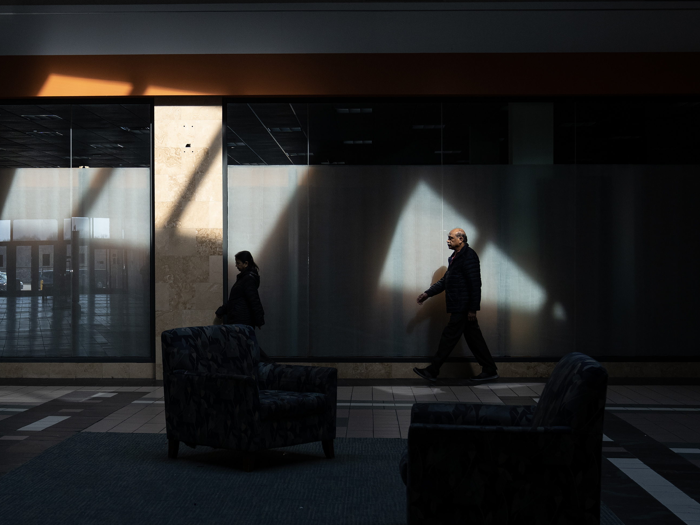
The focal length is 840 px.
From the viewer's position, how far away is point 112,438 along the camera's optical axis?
6.56 metres

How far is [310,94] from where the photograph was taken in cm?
988

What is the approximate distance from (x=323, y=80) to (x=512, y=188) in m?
2.64

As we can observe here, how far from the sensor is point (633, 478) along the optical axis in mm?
5477

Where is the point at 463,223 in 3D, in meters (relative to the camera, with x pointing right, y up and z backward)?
(1.38, 0.47, -10.41)

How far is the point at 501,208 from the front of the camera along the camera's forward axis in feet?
34.1

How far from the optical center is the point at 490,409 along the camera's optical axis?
4659mm

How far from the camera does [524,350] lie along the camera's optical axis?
10399 mm

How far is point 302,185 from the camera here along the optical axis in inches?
405

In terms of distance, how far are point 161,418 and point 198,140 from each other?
146 inches

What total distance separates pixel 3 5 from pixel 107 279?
3.43 meters

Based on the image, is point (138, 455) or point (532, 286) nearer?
point (138, 455)

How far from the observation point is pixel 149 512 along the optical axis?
4543 millimetres

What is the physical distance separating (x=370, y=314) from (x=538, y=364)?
83.0 inches

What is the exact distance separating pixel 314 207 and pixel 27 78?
3.69 meters

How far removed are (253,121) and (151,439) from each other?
478cm

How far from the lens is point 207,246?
9.92m

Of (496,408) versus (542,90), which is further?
(542,90)

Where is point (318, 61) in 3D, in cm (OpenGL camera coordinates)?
(-37, 233, -989)

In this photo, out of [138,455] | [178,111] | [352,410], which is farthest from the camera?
[178,111]

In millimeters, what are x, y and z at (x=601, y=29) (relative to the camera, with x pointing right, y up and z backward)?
(2899, 2694, -10072)

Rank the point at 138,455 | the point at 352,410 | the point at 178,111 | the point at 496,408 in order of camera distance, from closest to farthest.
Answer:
the point at 496,408
the point at 138,455
the point at 352,410
the point at 178,111
